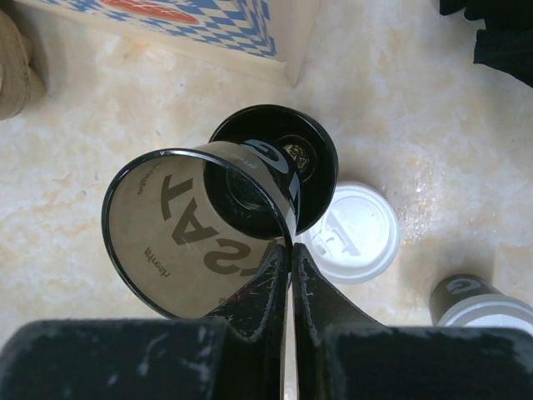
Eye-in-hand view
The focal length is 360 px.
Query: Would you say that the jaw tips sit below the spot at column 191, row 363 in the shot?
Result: No.
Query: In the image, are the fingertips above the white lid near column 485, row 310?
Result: Yes.
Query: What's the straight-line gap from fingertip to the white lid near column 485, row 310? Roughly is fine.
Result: Roughly 20 cm.
